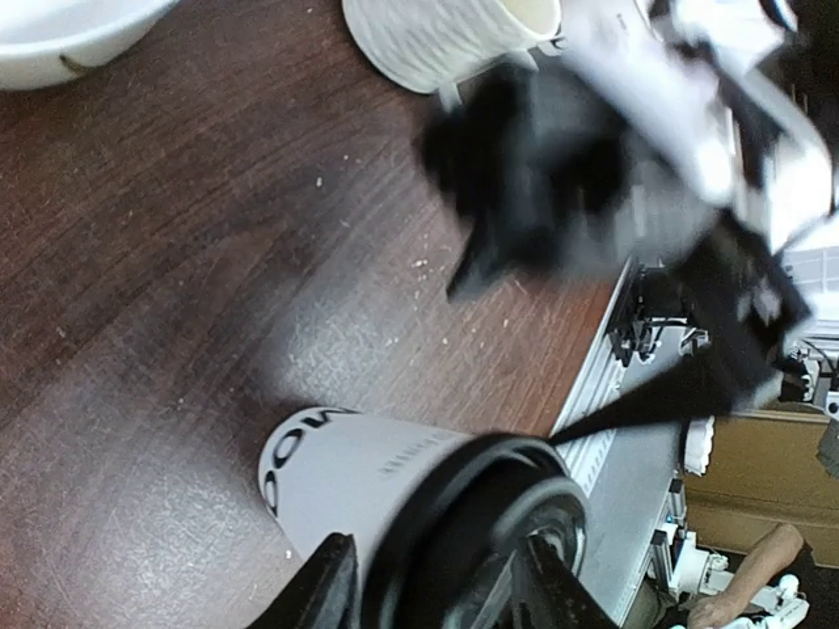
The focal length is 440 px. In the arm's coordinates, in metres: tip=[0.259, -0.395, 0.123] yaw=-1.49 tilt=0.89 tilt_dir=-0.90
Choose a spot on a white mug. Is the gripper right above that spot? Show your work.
White mug: at (426, 45)
Going straight down, the gripper lands at: (406, 542)
Offset right in the image ≈ 0.065 m
Offset up in the image ≈ 0.197 m
Image right, in the arm's axes = (cos(yaw), sin(yaw)) = (cos(-1.49), sin(-1.49)) = (0.081, -0.997)
Image up, in the arm's axes = (-sin(yaw), cos(yaw)) = (0.997, 0.081)
Move = offset right * image right + offset up * image up = 0.065 * (0.081, -0.997) + 0.197 * (0.997, 0.081) = (0.202, -0.049) m
Target = tip + move = (0.259, -0.395) + (0.202, -0.049) = (0.461, -0.444) m
Distance to move = sqrt(0.202^2 + (-0.049)^2) = 0.208 m
Lined up (within 0.02 m)? 0.208 >= 0.02, so no
